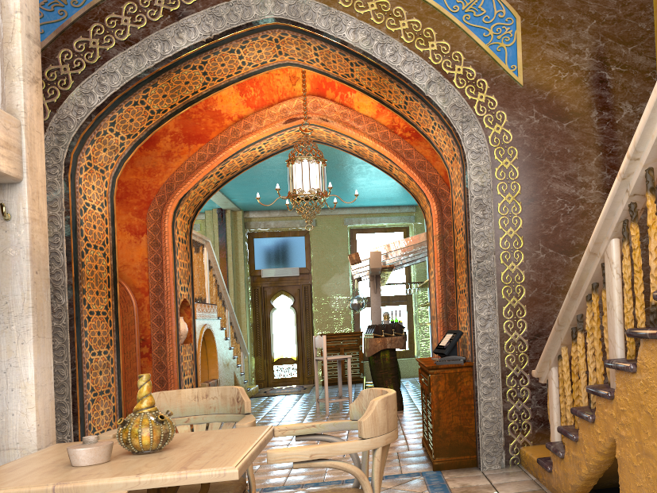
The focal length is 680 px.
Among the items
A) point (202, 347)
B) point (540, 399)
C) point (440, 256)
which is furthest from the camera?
point (202, 347)

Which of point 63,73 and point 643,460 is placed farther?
point 63,73

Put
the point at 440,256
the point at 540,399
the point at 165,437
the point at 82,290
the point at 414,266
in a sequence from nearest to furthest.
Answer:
1. the point at 165,437
2. the point at 540,399
3. the point at 82,290
4. the point at 440,256
5. the point at 414,266

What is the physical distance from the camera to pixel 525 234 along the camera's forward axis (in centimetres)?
651

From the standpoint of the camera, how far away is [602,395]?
3.81 m

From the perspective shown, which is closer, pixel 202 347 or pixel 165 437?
pixel 165 437

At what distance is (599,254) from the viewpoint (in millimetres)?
4056

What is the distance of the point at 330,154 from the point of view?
12.2 metres

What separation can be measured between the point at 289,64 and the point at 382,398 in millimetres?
5664

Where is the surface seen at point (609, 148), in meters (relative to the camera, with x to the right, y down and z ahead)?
(2.80, -1.02, 6.57)

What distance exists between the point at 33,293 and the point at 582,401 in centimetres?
360

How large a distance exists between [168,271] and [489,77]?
5213mm

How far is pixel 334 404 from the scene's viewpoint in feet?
41.8

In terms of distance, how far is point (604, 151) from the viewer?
6.57 metres

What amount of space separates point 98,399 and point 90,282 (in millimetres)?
1127

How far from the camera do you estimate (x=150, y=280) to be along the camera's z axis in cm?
989

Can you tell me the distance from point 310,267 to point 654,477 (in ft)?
48.4

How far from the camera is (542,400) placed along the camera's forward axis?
6.32 meters

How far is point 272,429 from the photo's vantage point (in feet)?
11.5

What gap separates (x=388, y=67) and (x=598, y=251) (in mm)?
3403

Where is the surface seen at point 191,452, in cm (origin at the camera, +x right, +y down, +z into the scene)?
(-55, 87, 297)

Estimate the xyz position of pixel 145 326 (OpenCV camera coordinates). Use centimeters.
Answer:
(-238, 111, 984)

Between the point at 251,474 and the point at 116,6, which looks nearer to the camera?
the point at 251,474
